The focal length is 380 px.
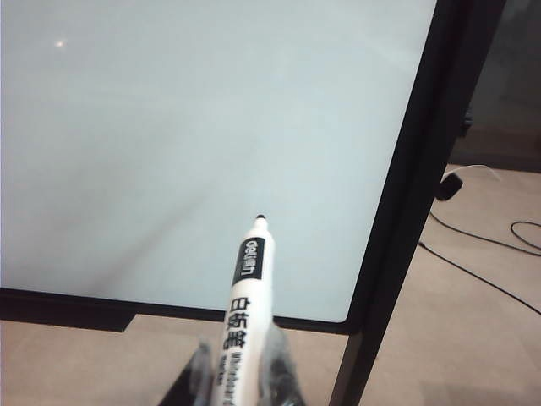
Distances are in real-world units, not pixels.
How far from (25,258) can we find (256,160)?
239mm

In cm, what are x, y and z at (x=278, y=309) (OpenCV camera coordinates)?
(0.3, 10.6, 37.8)

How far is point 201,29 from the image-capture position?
0.25 metres

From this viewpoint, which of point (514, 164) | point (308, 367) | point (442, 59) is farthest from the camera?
point (514, 164)

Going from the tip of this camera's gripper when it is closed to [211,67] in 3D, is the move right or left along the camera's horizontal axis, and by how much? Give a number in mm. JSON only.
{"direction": "left", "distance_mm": 35}

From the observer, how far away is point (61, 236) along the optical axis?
1.122ft

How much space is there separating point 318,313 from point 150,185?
201mm

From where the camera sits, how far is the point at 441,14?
24.0cm

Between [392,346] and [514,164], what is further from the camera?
[514,164]

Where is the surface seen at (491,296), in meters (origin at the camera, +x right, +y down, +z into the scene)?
(0.826, 0.361, 1.476)

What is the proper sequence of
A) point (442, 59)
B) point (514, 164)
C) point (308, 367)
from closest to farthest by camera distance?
point (442, 59) < point (308, 367) < point (514, 164)

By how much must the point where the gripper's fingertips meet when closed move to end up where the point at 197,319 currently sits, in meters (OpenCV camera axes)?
(-0.069, 0.080, 0.288)

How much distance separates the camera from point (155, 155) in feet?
0.98

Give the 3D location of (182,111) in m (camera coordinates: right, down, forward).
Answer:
(-0.068, -0.066, 0.281)

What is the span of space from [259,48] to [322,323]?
0.27 m

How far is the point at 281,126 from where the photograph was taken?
28.4 centimetres

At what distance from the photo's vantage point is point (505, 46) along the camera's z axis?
2137 millimetres

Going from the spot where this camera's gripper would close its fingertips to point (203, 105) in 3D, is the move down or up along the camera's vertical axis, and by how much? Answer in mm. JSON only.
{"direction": "up", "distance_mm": 107}

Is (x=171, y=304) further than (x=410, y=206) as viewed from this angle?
Yes

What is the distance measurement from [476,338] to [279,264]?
3.982 ft

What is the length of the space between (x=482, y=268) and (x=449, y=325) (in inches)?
17.01

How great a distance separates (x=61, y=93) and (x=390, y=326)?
4.085ft

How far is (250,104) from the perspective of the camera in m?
0.28

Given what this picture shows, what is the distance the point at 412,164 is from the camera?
0.941 feet

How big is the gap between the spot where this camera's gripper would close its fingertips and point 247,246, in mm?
54

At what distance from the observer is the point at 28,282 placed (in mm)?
371

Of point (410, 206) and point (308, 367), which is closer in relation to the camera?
point (410, 206)
